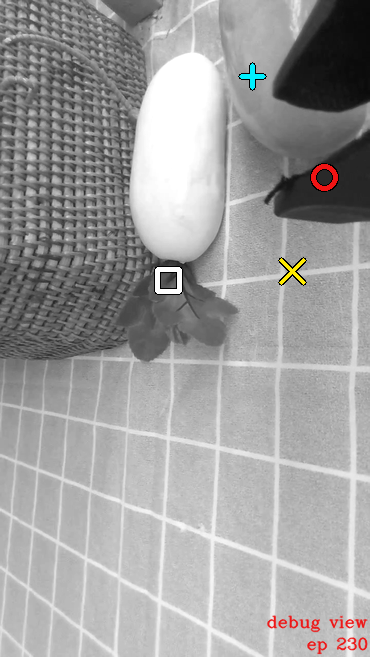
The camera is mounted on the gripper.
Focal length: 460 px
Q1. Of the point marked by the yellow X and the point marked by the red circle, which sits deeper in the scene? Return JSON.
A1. {"result": "point marked by the yellow X"}

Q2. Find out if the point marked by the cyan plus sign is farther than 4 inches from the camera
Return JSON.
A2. {"result": true}

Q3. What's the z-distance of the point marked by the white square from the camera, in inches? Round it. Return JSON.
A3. {"result_in": 11}

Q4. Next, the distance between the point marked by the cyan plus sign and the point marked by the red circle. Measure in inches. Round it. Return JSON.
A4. {"result_in": 6}

